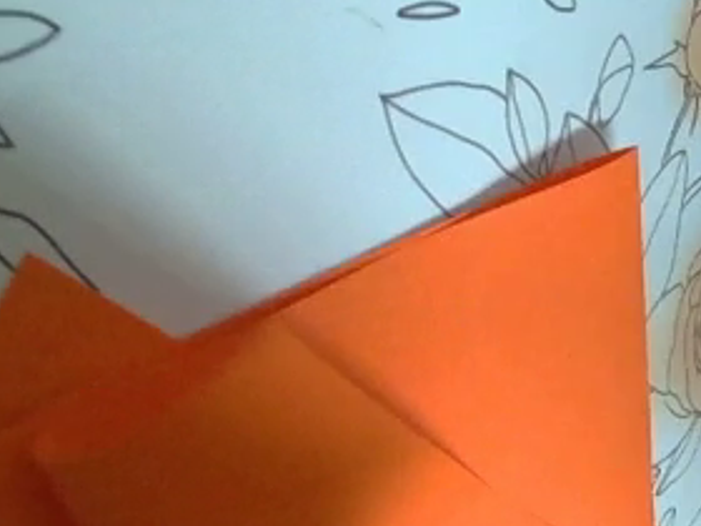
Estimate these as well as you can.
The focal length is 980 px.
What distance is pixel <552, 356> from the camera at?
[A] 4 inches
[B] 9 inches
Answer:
[A] 4 inches
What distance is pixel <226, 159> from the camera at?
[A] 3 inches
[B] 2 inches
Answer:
[A] 3 inches
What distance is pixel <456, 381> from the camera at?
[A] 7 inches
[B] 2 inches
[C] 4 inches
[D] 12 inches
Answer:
[C] 4 inches
